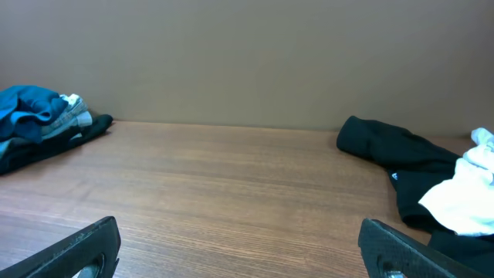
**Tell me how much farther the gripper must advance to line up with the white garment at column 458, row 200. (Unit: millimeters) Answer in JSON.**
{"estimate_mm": 162}

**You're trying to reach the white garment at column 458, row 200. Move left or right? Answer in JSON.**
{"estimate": "right"}

